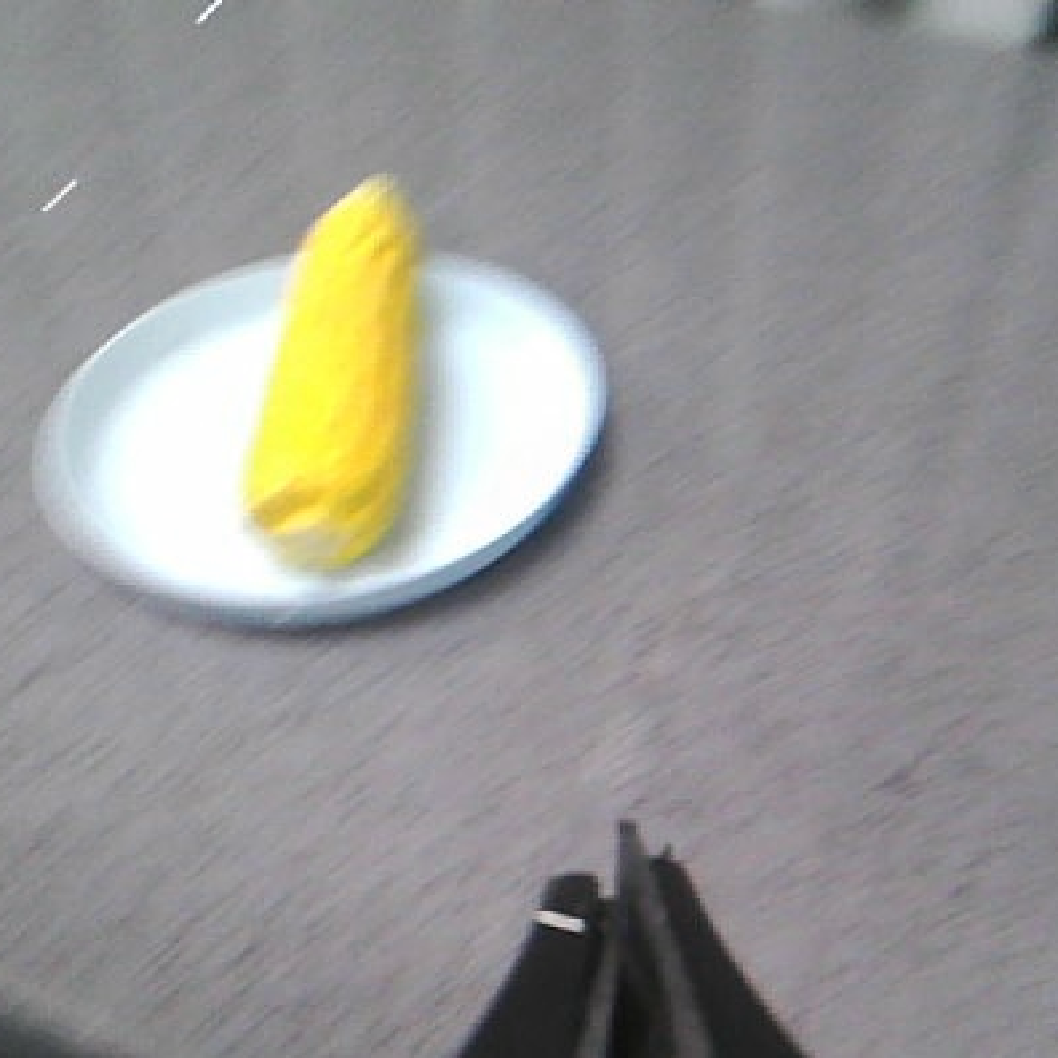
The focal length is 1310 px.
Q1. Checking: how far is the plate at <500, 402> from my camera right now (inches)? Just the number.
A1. 19.0

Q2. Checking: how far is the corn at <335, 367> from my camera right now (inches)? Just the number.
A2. 16.7

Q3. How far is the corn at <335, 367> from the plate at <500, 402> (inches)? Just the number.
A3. 3.0

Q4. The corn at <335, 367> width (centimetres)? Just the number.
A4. 4.7

